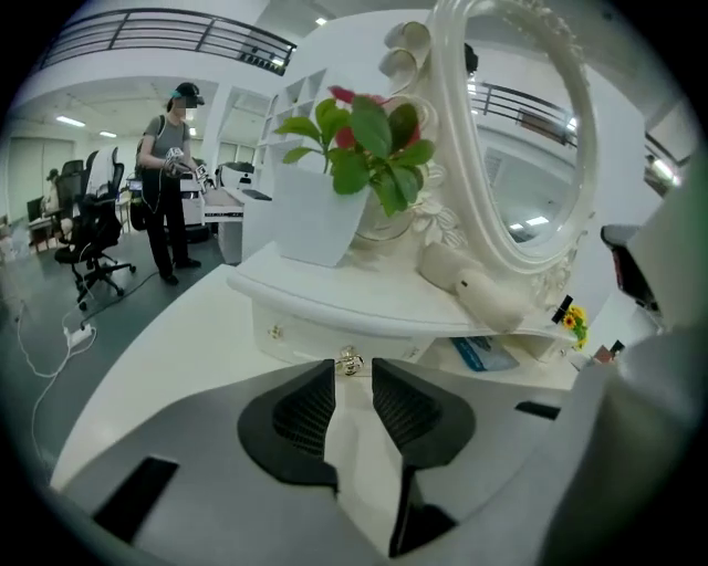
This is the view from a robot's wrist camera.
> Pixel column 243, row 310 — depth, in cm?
18.4 centimeters
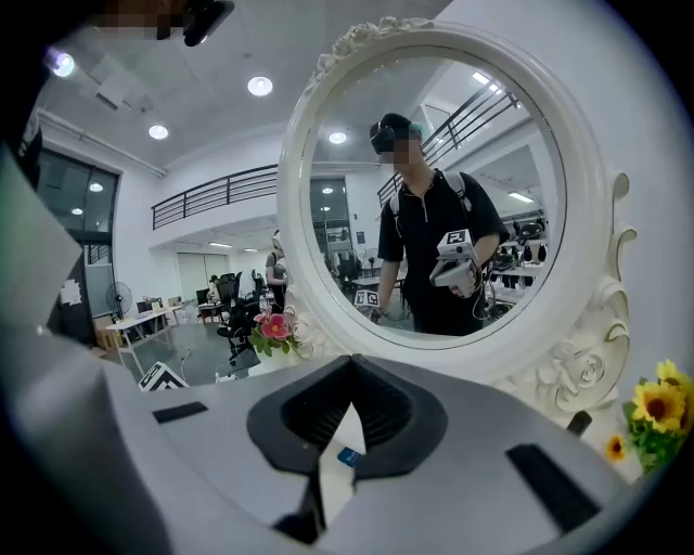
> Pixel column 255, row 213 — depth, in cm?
331.5 centimeters
